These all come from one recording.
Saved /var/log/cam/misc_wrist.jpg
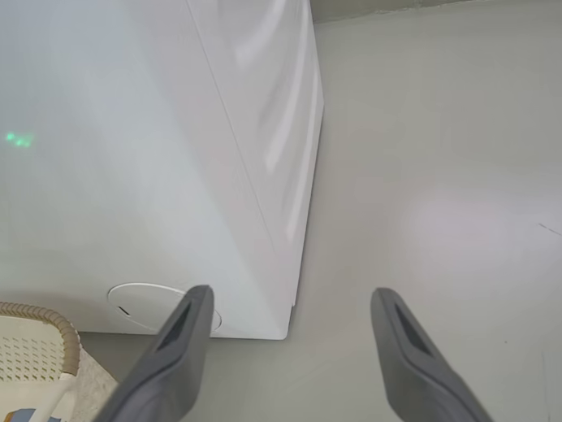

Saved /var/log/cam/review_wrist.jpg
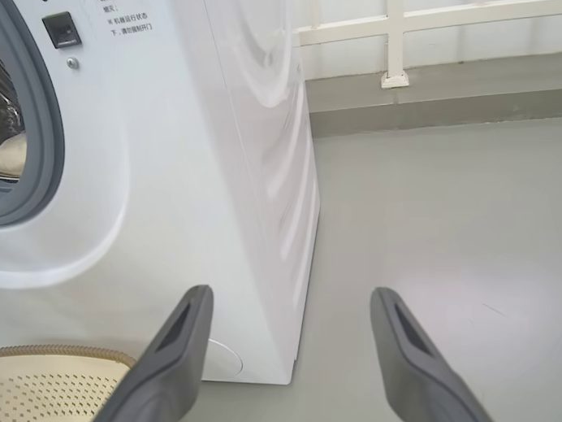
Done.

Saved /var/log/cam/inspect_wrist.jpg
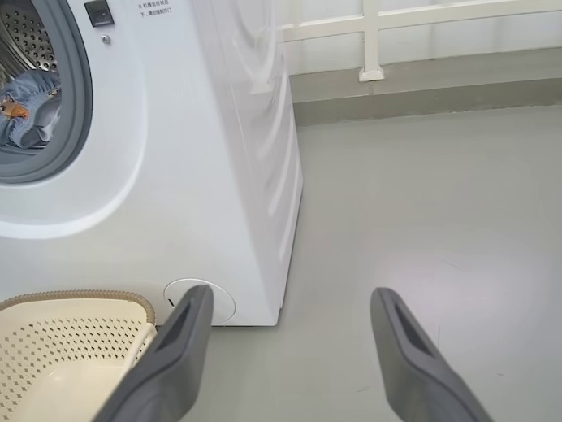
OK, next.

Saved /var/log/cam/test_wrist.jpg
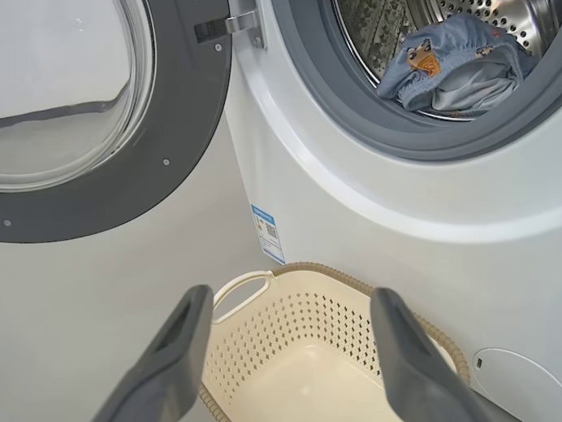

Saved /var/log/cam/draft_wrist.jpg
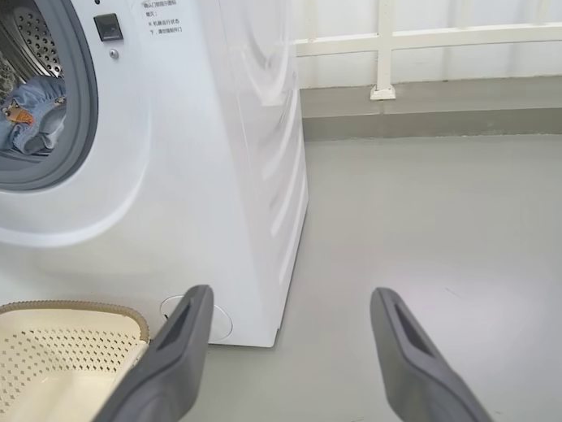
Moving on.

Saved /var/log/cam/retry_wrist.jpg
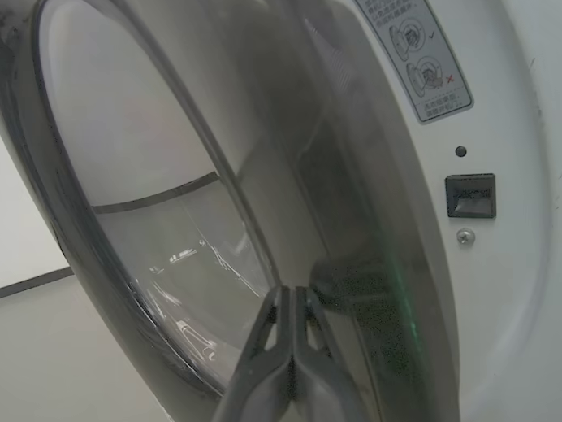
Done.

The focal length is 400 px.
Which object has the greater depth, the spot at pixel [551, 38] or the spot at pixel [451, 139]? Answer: the spot at pixel [451, 139]
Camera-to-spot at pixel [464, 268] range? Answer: approximately 0.19 meters
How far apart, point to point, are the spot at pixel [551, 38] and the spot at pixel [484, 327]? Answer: approximately 0.13 meters
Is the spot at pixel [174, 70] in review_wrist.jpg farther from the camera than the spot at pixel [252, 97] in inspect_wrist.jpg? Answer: nope
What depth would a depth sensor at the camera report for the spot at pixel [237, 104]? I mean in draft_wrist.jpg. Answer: approximately 0.41 meters
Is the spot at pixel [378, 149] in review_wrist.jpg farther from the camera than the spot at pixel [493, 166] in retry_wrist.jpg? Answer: yep
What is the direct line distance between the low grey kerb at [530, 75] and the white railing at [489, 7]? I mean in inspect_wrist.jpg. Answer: approximately 0.22 meters
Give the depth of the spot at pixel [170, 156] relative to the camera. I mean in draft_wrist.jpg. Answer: approximately 0.40 meters
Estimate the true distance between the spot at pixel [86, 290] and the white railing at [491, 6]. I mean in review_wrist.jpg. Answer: approximately 1.08 meters
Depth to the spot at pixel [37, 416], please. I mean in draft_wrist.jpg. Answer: approximately 0.54 meters
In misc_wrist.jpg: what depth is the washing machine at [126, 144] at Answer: approximately 0.21 meters
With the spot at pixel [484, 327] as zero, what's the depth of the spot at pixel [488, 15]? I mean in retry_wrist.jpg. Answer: approximately -0.06 meters
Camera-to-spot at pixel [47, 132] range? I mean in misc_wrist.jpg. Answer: approximately 0.21 meters
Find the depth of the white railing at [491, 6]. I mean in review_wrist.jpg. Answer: approximately 0.97 meters
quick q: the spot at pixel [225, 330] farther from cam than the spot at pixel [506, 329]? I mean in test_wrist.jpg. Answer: yep
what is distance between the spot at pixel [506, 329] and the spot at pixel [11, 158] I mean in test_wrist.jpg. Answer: approximately 0.53 meters
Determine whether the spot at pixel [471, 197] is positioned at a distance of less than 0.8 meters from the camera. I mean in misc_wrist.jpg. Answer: yep
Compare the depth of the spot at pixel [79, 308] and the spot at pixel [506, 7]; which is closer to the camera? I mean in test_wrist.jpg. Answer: the spot at pixel [506, 7]
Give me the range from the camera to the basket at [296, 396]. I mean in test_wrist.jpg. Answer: approximately 0.51 meters
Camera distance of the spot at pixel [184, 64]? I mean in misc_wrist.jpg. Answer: approximately 0.20 meters
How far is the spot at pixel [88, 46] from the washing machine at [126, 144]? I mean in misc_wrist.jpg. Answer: approximately 0.05 meters
